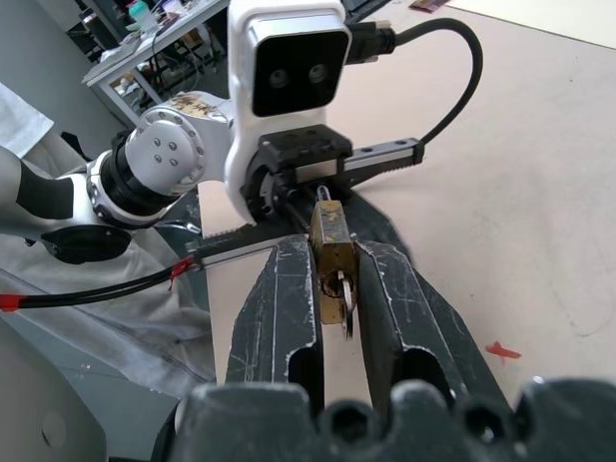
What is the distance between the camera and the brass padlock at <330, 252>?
3.6 in
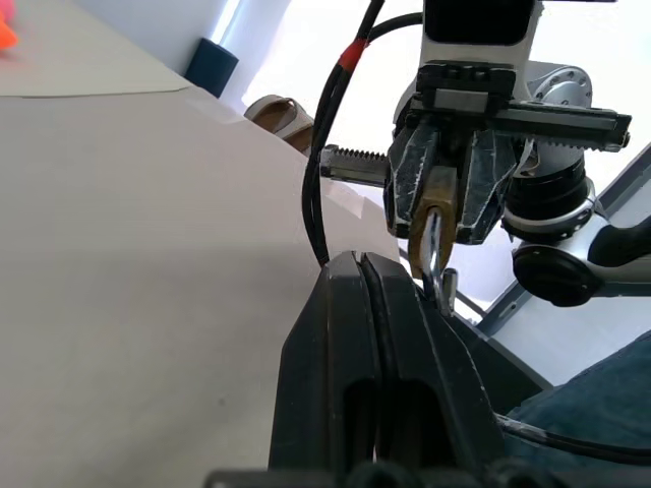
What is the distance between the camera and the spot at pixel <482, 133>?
5.7 in
